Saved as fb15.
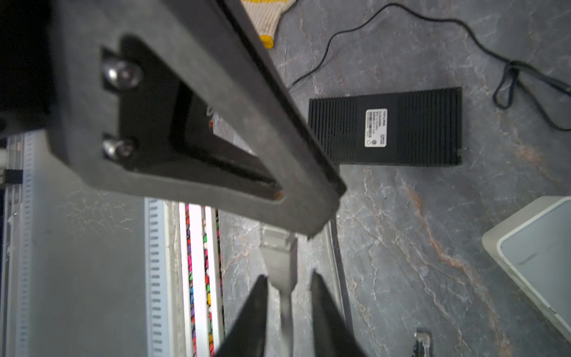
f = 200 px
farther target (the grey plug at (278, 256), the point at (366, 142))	the point at (366, 142)
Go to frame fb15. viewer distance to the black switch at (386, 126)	20 cm
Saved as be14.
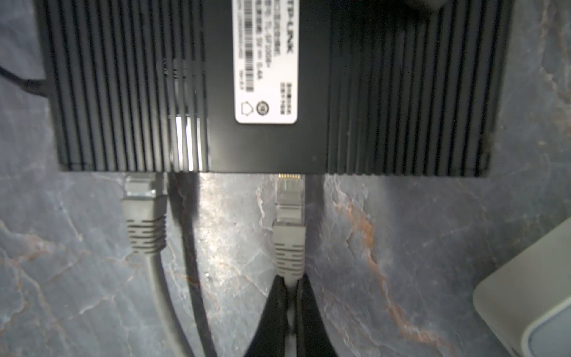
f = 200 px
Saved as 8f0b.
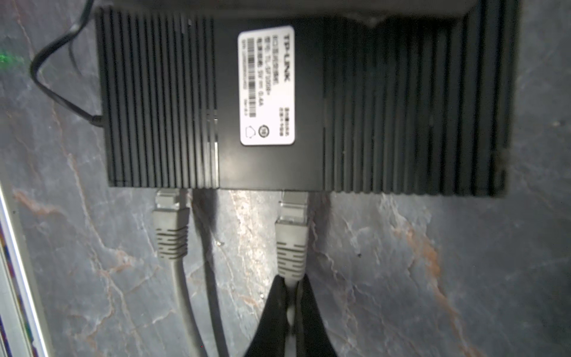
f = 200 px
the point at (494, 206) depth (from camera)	8 cm
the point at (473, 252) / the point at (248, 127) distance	10 cm
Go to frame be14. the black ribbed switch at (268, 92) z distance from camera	6 cm
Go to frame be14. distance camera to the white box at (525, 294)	8 cm
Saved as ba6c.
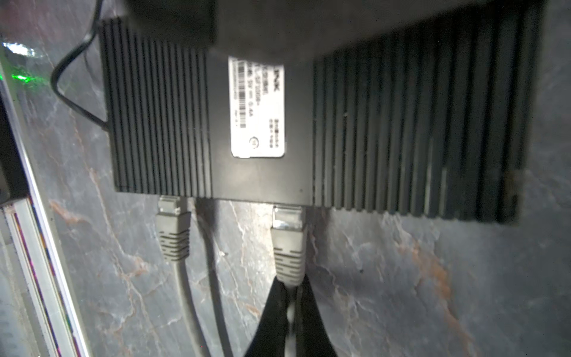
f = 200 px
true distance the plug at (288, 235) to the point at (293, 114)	4 cm
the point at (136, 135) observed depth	9 cm
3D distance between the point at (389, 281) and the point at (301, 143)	7 cm
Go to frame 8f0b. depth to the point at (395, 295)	9 cm
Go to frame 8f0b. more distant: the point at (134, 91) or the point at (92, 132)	the point at (92, 132)
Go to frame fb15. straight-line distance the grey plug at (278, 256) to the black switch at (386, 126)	17 cm
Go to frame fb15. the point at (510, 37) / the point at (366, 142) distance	16 cm
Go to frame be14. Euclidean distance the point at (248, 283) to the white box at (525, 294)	12 cm
